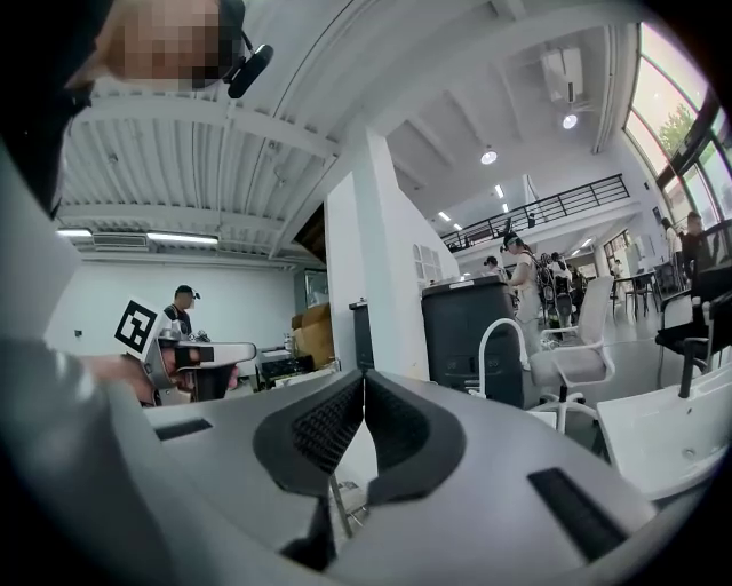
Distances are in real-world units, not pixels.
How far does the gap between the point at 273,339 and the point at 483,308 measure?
3.834m

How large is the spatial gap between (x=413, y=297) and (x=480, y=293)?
373 mm

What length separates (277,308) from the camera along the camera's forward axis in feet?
11.868

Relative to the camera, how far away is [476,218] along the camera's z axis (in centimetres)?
549.3

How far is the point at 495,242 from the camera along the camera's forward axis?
14.548 ft

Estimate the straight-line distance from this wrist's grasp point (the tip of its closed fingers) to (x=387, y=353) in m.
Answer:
0.811

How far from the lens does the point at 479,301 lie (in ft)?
2.749

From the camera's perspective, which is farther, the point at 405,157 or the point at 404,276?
the point at 405,157

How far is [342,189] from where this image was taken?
1964 mm

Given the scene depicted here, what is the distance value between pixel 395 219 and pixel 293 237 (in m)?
2.330

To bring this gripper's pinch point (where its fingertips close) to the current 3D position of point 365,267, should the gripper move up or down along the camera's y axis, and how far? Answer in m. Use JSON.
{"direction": "up", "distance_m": 0.173}

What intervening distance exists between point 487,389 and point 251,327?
3.931 m

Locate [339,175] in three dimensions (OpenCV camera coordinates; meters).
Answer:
(-0.287, -1.158, 1.590)

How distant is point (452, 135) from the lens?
3733 millimetres

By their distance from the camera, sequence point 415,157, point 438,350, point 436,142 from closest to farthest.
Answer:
point 438,350, point 436,142, point 415,157

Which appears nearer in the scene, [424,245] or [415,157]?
[424,245]

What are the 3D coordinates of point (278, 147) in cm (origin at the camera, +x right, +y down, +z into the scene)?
(-90.2, -143.9, 136.1)

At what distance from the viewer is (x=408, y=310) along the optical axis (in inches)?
35.16

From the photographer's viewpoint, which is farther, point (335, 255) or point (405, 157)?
point (405, 157)

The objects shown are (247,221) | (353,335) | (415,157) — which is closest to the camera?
(353,335)

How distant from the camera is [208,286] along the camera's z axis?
9.208 ft

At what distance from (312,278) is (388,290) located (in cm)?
186.4

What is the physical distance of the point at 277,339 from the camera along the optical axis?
345.1 cm

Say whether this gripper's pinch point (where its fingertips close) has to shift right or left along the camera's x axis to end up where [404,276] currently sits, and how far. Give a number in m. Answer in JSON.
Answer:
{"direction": "right", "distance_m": 0.209}

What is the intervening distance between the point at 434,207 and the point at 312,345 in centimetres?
617.3

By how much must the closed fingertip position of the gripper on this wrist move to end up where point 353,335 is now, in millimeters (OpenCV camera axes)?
(-120, 417, 1553)

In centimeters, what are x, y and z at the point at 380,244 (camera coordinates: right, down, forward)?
(7.2, -23.5, 91.0)
